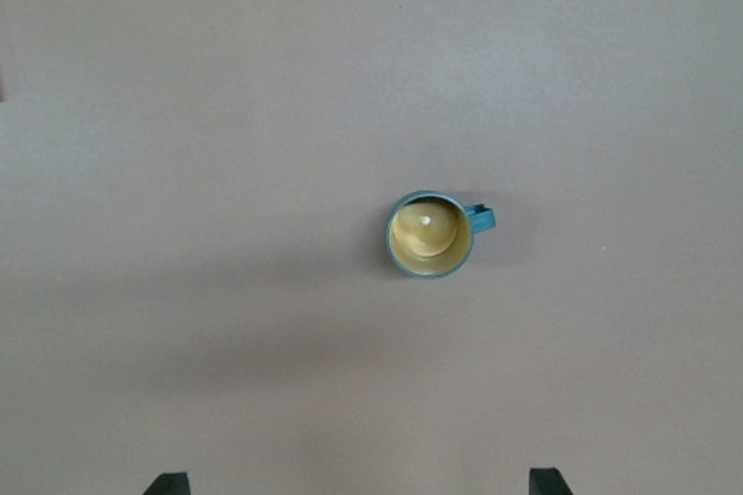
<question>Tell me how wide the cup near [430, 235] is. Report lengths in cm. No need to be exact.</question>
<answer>9 cm</answer>
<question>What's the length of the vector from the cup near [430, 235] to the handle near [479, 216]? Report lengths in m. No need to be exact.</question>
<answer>0.06 m</answer>
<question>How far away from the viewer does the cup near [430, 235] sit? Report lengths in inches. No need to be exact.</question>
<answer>25 in</answer>
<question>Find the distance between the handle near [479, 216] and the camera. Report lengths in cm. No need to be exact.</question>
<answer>59 cm</answer>
